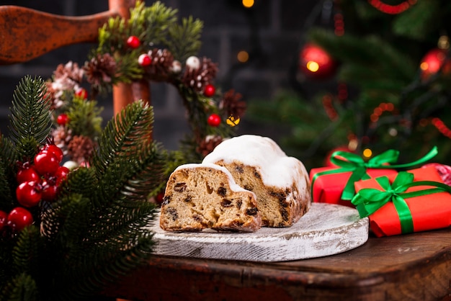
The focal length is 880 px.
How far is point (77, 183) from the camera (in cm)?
69.2
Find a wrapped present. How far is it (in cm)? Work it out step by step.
Position in the image: (353, 172)
Edges: (313, 188), (435, 147)
Span in pixels = √((435 − 313)² + (188 − 147)²) = 129 px
True span ≈ 13.8 cm
Distance = focal length × true span / span in pixels = 880 × 13.8 / 129 = 94.1 cm
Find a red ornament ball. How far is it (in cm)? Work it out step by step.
Position in the image: (316, 63)
Edges: (300, 51), (333, 74)
Span in pixels = √((333 − 300)² + (74 − 51)²) = 40 px
True span ≈ 7.2 cm
Distance = focal length × true span / span in pixels = 880 × 7.2 / 40 = 158.4 cm
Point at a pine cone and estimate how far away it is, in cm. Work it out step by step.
Position in the image: (200, 75)
Edges: (185, 85), (216, 64)
Span in pixels = √((216 − 185)² + (85 − 64)²) = 37 px
True span ≈ 4.1 cm
Distance = focal length × true span / span in pixels = 880 × 4.1 / 37 = 97.5 cm
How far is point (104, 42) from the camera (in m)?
0.947
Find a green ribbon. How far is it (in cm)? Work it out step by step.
Position in the image: (362, 166)
Edges: (312, 179), (437, 152)
Span in pixels = √((437 − 312)² + (179 − 152)²) = 128 px
True span ≈ 14.0 cm
Distance = focal length × true span / span in pixels = 880 × 14.0 / 128 = 96.2 cm
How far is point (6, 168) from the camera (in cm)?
71.4
